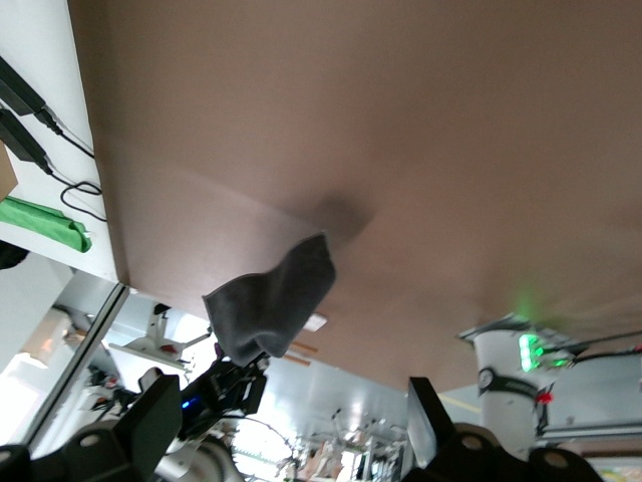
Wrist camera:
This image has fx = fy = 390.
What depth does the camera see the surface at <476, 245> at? 69.7 centimeters
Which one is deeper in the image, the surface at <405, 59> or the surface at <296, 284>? The surface at <296, 284>
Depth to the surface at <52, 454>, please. 10.6 centimeters
